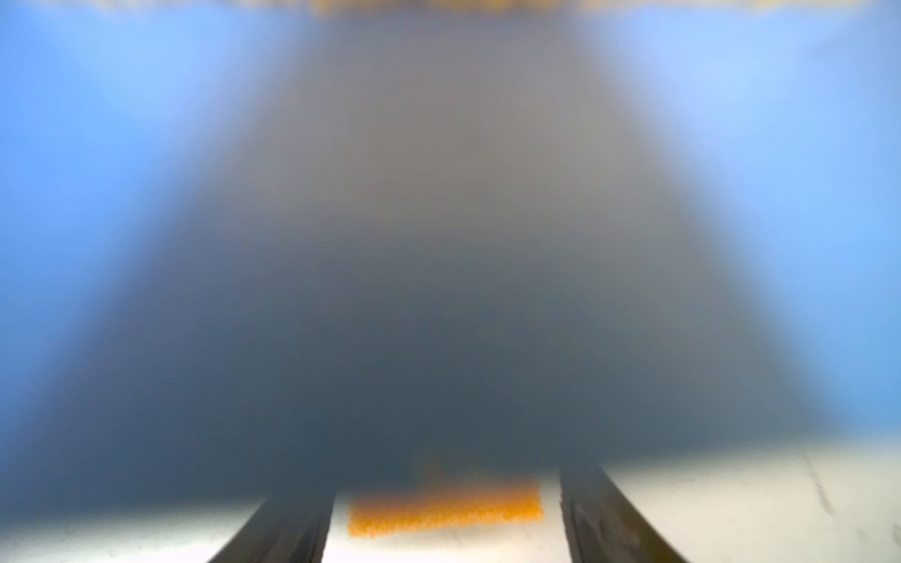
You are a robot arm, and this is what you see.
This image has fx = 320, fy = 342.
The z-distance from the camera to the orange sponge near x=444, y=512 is 13.2cm.
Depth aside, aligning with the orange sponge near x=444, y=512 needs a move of 0.2cm to the left and 5.2cm down.
